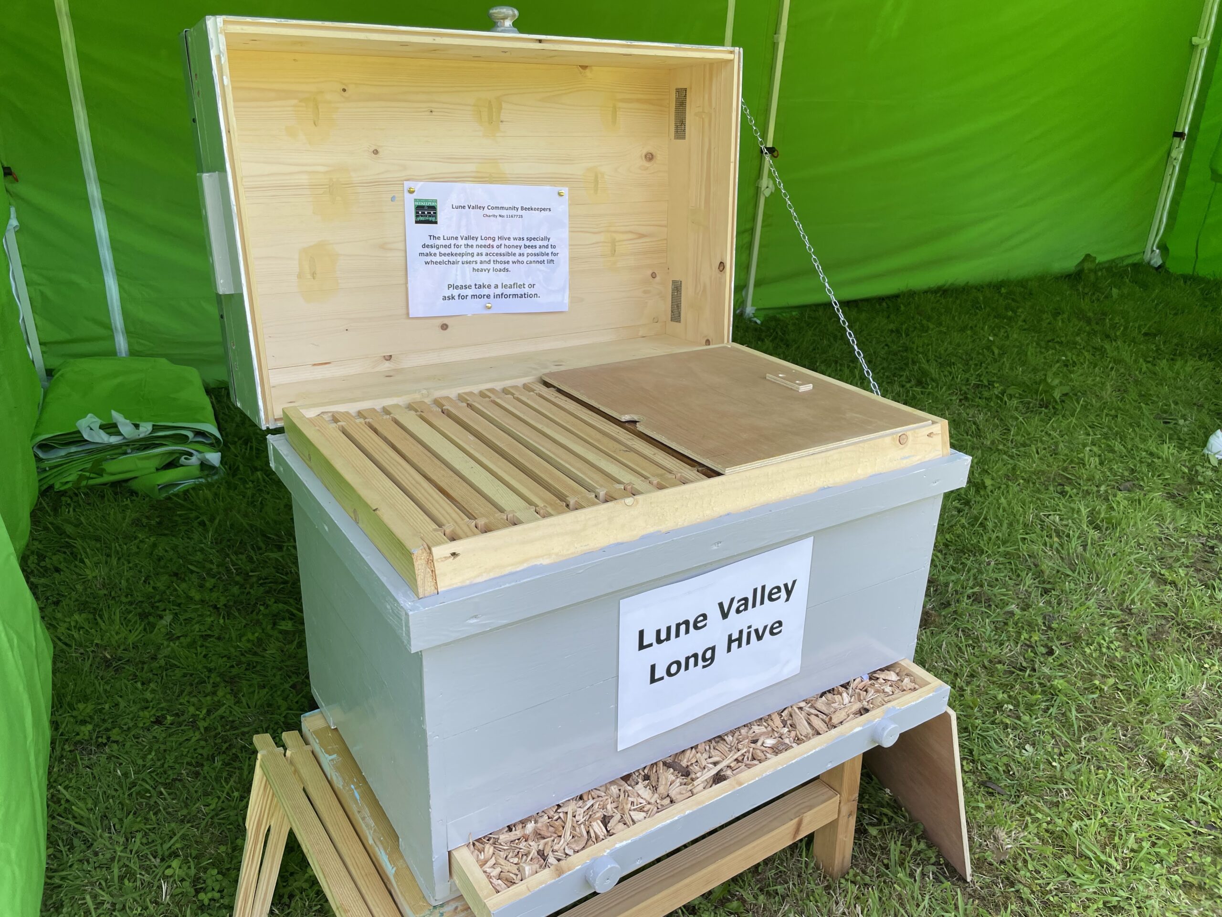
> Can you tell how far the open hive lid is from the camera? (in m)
1.94 m
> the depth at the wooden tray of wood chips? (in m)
1.67 m
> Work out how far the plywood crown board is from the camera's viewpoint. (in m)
1.82 m
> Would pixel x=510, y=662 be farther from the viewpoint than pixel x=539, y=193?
Nope
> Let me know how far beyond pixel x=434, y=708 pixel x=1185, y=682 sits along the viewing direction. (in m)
1.24 m
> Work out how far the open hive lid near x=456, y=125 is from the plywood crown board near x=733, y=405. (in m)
0.65 m
